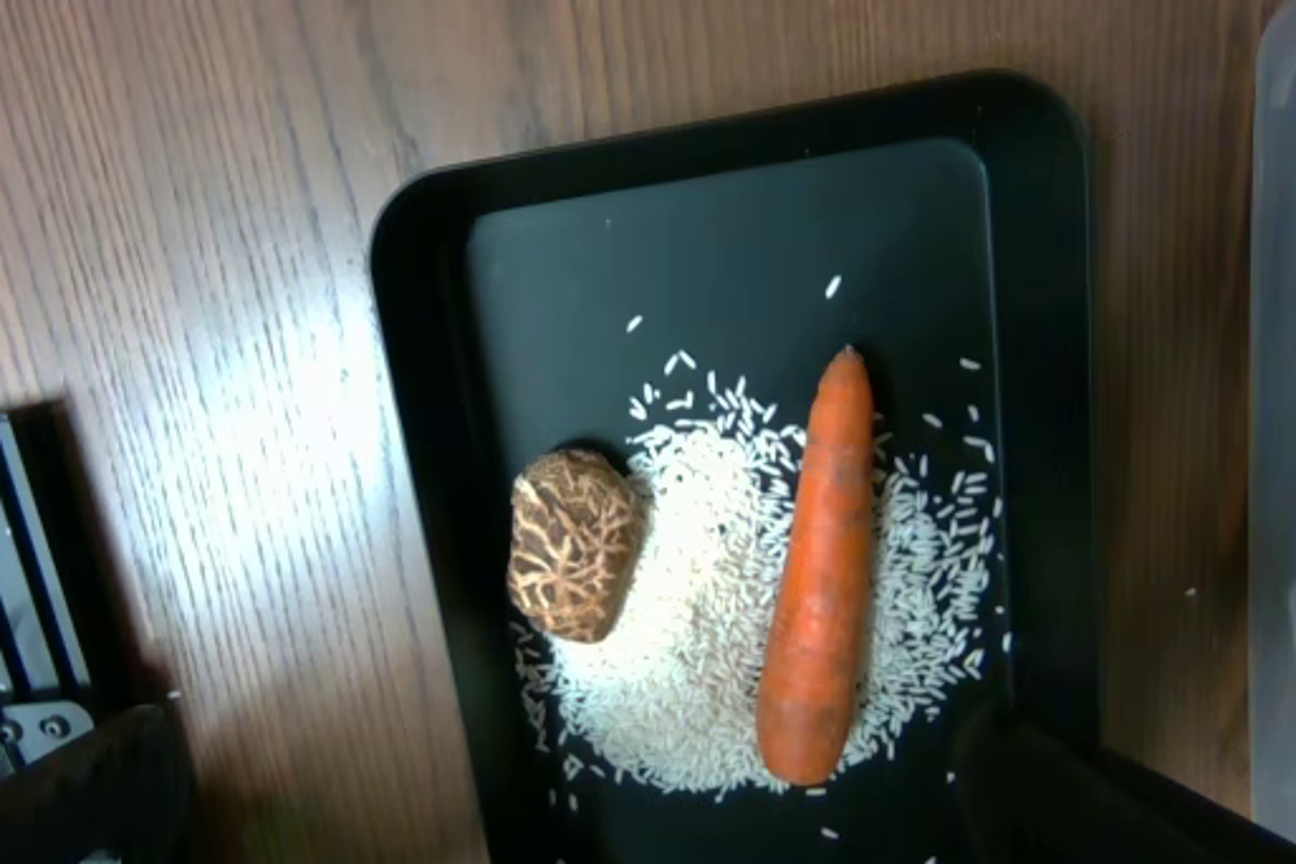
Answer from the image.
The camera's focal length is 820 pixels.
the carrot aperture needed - 25 mm
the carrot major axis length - 133 mm
